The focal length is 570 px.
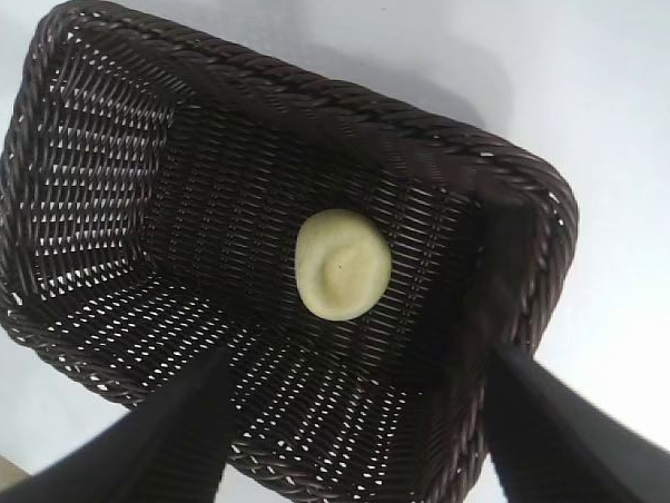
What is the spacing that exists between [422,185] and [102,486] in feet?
0.936

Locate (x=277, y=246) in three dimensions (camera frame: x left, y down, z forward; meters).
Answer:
(0.037, -0.003, 0.368)

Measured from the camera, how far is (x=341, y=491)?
27.6 centimetres

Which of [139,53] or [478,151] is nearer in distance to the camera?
[478,151]

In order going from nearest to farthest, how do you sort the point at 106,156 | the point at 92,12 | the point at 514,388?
the point at 514,388 < the point at 92,12 < the point at 106,156

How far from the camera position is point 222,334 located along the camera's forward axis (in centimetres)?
36.0

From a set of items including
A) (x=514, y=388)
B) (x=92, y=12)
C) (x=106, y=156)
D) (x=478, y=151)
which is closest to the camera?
(x=514, y=388)

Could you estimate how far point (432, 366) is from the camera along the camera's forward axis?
13.56 inches

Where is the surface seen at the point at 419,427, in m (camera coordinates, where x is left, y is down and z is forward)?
(-0.046, 0.096, 0.312)

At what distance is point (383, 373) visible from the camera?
0.355 m

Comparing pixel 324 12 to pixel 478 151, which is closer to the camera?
pixel 478 151

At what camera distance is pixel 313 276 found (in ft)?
1.030

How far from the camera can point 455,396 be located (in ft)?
0.897

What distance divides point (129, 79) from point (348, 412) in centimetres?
23.5

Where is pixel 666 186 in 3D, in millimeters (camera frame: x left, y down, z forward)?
(-181, -36, 311)

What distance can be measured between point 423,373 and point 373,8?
0.745 ft

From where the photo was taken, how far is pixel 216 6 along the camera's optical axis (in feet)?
1.248

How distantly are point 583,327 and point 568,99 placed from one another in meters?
0.131

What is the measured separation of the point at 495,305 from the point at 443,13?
0.617 ft

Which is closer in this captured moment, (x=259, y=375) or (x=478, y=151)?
(x=478, y=151)

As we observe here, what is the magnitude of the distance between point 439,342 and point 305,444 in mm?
100

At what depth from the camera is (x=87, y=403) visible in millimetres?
427

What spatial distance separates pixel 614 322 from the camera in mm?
321
